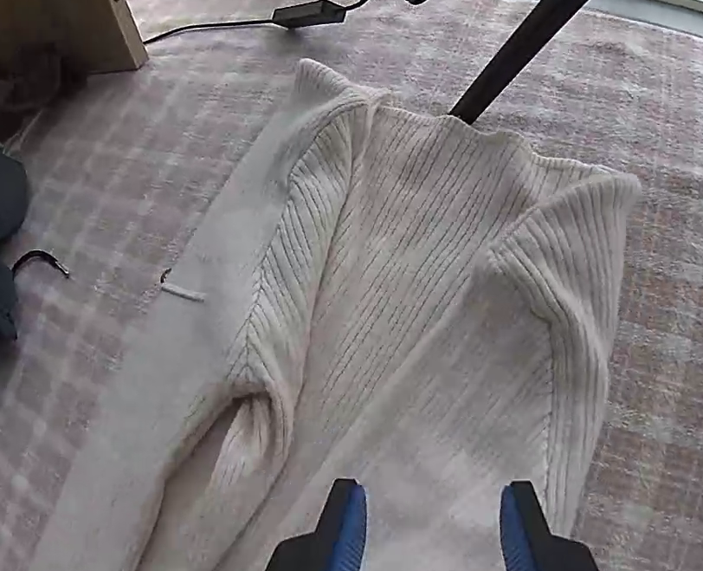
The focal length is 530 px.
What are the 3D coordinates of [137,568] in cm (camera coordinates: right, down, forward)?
(-10.4, 12.4, 20.7)

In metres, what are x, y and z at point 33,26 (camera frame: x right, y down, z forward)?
(-0.311, -0.255, 0.402)

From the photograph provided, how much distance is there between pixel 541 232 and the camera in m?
0.21

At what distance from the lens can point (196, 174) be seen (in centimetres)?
33.1

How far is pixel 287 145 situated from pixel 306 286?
0.281 feet

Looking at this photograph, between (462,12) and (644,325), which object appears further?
(462,12)

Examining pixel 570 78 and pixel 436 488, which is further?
pixel 570 78

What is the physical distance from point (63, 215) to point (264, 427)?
26.0 centimetres

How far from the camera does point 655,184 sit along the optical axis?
0.784 ft

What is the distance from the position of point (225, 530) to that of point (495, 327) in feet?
0.47

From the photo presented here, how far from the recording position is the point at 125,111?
39.7 cm

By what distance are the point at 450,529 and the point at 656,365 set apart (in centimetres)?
11.3

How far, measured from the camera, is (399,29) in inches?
13.57

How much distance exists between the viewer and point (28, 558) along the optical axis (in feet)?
0.82

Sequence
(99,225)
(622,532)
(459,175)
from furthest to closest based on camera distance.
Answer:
(99,225)
(459,175)
(622,532)

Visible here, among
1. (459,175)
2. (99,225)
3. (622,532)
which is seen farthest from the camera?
(99,225)

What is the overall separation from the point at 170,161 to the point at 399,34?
17.6 centimetres

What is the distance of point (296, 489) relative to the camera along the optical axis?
0.714 feet

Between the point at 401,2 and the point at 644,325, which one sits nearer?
the point at 644,325

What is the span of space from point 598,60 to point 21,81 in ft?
1.56

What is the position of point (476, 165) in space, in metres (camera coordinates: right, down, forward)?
(0.063, -0.063, 0.268)

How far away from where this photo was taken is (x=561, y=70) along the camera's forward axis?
29.1cm

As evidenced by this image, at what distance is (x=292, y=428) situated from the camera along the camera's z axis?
0.22 metres
